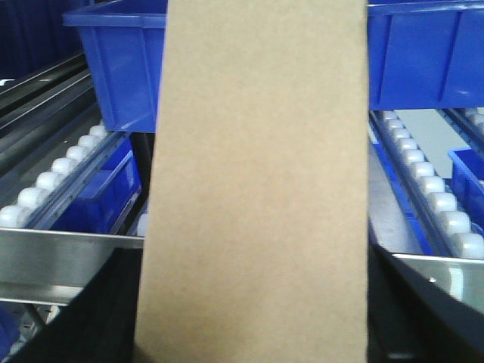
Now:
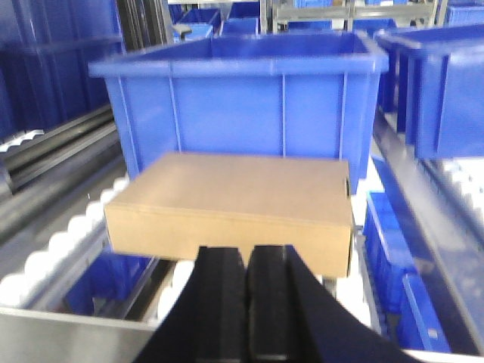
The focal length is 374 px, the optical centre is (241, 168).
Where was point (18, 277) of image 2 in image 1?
[14, 207]
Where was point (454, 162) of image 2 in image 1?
[393, 114]
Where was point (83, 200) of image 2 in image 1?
[62, 144]
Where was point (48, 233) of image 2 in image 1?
[32, 173]
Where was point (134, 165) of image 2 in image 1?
[108, 113]
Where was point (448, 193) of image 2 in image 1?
[384, 138]
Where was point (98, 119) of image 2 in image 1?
[69, 68]
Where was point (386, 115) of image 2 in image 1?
hidden
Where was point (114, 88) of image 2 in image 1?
[88, 37]
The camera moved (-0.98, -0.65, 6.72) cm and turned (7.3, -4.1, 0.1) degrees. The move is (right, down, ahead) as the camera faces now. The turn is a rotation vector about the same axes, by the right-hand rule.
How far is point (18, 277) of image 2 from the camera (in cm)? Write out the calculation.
Same point in image 1: (14, 207)
Lens distortion: small
With the camera's turn undone = (14, 207) rotated by (-7.3, 4.1, -0.1) degrees = (45, 254)
Shift in x = 45 − 18 = 27 px
Pixels from centre = 45 − 241 = -196 px
Depth = (focal length × move right − pixels from centre × move ahead) / shift = (374 × (-0.98) − (-196) × 6.72) / 27 = (-366.52 − (-1317.12)) / 27 = 950.6 / 27 = 35.2 cm
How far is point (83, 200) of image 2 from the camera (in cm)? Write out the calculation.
Same point in image 1: (62, 144)
Lens distortion: small
With the camera's turn undone = (62, 144) rotated by (-7.3, 4.1, -0.1) degrees = (94, 192)
Shift in x = 94 − 83 = 11 px
Pixels from centre = 94 − 241 = -147 px
Depth = (focal length × move right − pixels from centre × move ahead) / shift = (374 × (-0.98) − (-147) × 6.72) / 11 = (-366.52 − (-987.84)) / 11 = 621.32 / 11 = 56.5 cm
